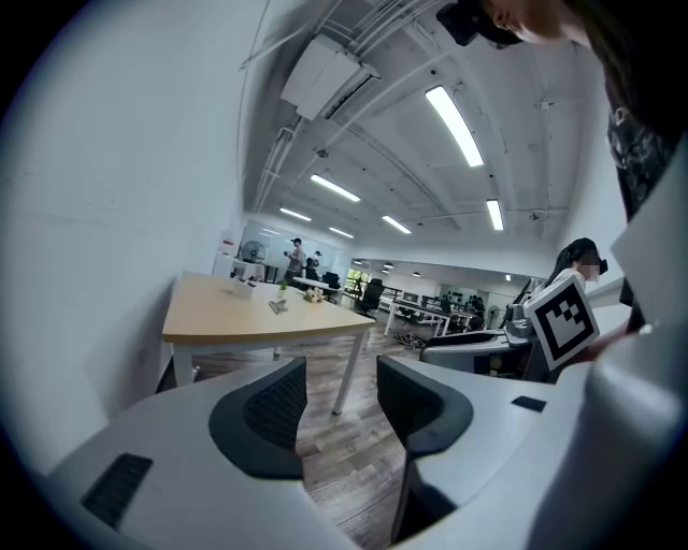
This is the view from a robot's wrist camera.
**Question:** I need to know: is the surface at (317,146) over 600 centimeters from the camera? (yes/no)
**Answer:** No

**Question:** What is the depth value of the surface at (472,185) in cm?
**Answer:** 269

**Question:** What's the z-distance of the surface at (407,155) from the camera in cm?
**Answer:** 256

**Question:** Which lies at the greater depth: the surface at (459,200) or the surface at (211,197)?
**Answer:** surface at (459,200)

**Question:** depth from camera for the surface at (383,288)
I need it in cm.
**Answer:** 416

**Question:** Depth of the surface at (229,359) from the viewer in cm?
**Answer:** 127

